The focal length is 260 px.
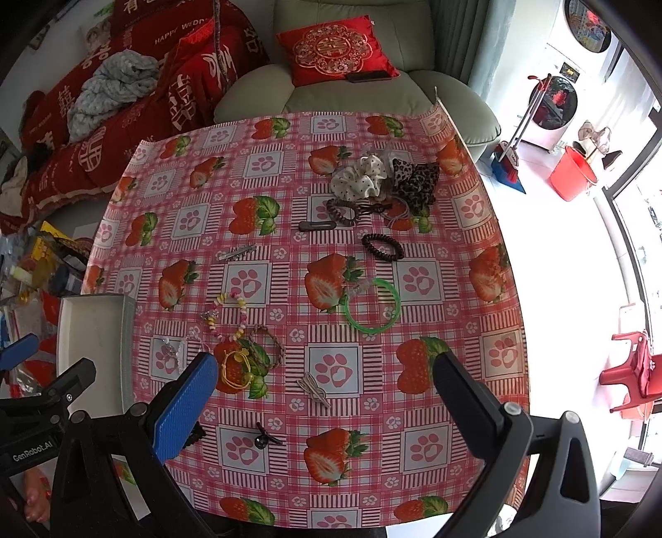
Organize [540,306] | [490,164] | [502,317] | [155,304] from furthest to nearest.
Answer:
[490,164]
[540,306]
[155,304]
[502,317]

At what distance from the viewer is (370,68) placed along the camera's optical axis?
71.9 centimetres

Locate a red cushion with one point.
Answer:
[335,50]

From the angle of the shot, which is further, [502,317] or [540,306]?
[540,306]

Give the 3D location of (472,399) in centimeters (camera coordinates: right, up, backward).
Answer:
(5.3, -4.1, -7.3)

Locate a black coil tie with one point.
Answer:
[383, 247]

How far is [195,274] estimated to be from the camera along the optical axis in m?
0.376

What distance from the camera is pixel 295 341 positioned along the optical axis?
0.339 meters

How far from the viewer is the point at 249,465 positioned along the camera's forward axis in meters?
0.279

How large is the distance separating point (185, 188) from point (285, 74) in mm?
703

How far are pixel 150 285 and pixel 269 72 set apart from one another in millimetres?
909

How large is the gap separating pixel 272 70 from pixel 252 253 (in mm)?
876

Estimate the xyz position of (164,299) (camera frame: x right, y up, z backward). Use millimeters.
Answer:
(-268, -28, -365)

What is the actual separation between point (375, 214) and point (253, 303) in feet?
0.780

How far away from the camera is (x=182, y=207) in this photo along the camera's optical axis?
42.9cm

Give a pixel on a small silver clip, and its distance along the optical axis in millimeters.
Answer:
(315, 389), 314 millimeters

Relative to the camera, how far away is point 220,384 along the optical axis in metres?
0.319

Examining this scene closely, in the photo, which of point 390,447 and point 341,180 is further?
point 341,180

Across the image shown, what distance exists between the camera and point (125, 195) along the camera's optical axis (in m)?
0.455

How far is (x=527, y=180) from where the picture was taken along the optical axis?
3.843 feet
